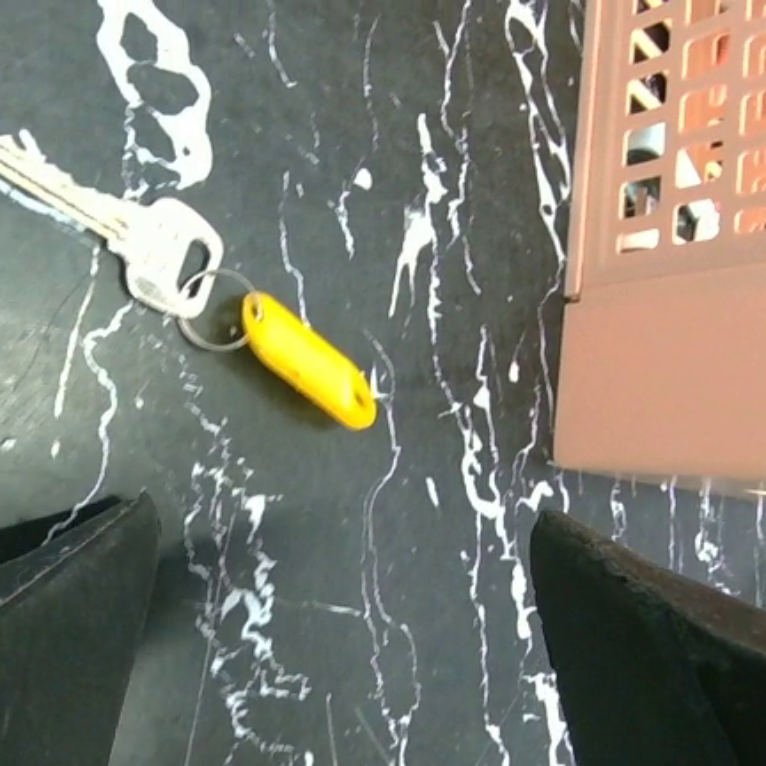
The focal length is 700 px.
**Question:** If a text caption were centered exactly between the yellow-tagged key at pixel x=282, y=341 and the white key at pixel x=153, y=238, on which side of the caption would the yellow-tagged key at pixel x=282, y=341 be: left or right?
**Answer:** right

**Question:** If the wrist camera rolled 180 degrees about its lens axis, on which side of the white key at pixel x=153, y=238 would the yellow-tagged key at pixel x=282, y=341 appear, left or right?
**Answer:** left

